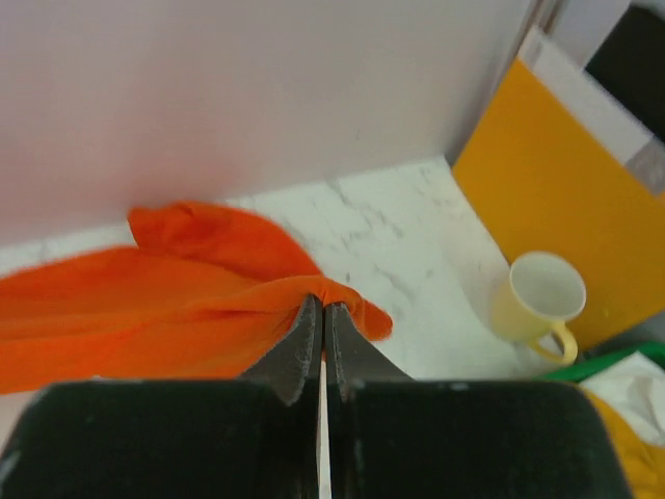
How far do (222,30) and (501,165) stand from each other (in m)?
0.380

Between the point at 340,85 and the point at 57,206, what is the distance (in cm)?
39.9

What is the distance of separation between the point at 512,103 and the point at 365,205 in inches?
9.33

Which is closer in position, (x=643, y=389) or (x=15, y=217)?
(x=643, y=389)

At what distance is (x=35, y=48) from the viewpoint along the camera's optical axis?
1.220 ft

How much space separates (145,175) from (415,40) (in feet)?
1.238

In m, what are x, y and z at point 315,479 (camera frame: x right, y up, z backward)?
(-0.003, -0.038, -0.067)

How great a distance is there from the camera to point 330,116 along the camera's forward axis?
1.768 ft

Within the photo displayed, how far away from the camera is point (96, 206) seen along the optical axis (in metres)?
0.546

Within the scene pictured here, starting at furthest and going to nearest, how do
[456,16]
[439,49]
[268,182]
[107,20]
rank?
[268,182]
[439,49]
[456,16]
[107,20]

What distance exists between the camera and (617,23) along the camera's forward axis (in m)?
0.392

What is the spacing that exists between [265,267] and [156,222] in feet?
0.551

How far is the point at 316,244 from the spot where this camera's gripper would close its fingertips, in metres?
0.425

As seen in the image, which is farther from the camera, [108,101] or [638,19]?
[108,101]

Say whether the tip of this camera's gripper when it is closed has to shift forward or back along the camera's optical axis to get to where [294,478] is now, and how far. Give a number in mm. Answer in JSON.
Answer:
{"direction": "back", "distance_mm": 93}

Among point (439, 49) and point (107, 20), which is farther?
point (439, 49)

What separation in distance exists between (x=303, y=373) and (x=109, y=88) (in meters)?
0.452

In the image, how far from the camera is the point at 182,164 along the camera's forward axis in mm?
531

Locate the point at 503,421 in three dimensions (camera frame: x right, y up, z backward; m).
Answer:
(0.014, -0.013, -0.032)

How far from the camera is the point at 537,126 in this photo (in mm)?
476

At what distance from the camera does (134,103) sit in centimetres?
44.3

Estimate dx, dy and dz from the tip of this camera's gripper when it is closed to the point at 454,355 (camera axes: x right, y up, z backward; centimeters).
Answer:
(15.2, -10.6, -34.3)

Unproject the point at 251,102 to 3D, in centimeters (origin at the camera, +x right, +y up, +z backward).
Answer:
(-9.4, 17.7, -48.5)

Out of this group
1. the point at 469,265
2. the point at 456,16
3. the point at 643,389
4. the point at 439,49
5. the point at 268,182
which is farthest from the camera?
the point at 268,182

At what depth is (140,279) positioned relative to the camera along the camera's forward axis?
0.529 meters

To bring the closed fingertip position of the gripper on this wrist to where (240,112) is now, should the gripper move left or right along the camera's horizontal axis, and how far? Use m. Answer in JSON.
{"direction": "left", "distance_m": 0.108}

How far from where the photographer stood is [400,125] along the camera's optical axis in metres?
0.589
